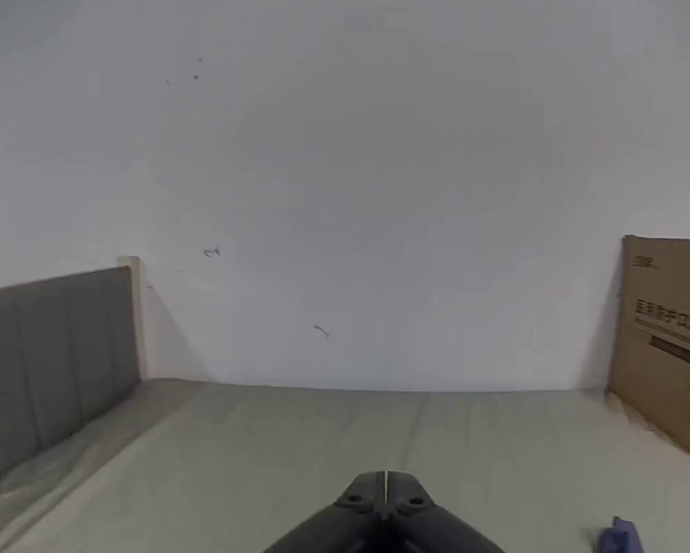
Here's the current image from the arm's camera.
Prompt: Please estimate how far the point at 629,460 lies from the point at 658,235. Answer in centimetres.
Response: 77.1 centimetres

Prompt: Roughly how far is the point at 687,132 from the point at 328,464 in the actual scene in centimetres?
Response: 148.5 centimetres

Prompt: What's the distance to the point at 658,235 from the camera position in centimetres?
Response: 99.9 centimetres

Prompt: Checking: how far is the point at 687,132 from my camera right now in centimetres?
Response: 93.9 centimetres

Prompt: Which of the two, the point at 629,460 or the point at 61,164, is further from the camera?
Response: the point at 61,164

